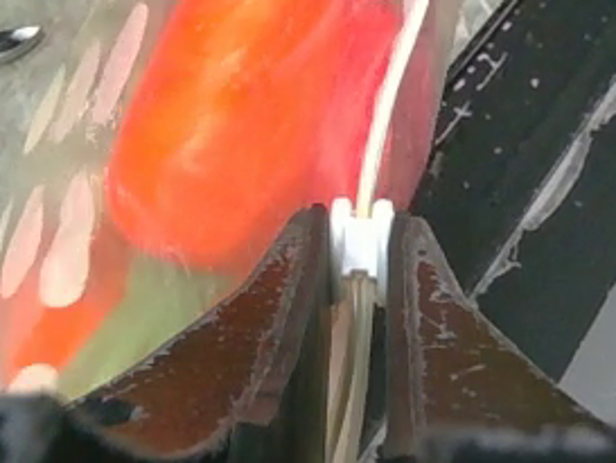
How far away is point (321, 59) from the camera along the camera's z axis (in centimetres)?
17.4

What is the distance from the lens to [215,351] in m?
0.094

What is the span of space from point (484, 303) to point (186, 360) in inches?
13.24

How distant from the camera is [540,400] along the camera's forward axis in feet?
0.264

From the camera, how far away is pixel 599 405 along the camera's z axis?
432 millimetres

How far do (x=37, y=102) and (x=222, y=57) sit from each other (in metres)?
0.205

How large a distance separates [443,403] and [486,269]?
0.347m

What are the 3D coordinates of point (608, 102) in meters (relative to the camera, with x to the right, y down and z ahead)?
(0.147, -0.062, 0.460)

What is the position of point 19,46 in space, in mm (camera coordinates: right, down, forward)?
(-107, -70, 370)

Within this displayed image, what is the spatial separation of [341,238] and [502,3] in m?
0.357

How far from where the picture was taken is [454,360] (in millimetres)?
90

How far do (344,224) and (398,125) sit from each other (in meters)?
0.024

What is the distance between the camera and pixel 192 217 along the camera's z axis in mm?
187

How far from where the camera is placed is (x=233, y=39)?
187 millimetres

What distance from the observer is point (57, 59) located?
38.1 cm

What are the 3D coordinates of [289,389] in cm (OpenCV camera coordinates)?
(-0.1, 1.3, 8.3)

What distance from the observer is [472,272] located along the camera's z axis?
1.372 ft
